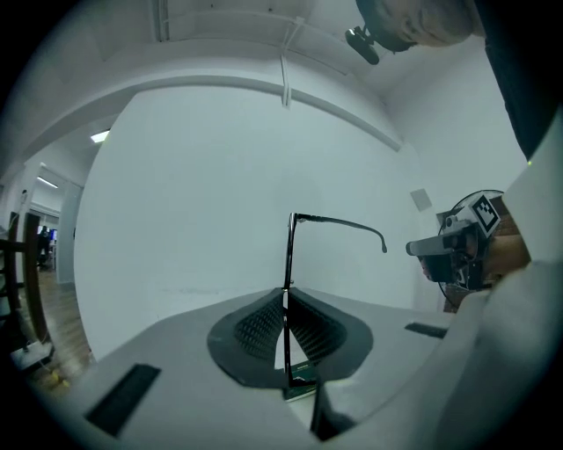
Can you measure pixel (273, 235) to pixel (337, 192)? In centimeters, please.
39.5 cm.

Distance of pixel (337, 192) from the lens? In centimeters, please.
63.3 cm.

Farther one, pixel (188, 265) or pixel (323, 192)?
Pixel (323, 192).

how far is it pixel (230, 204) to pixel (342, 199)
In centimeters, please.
52.7 cm.

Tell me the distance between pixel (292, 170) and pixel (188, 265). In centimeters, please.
56.1 cm.

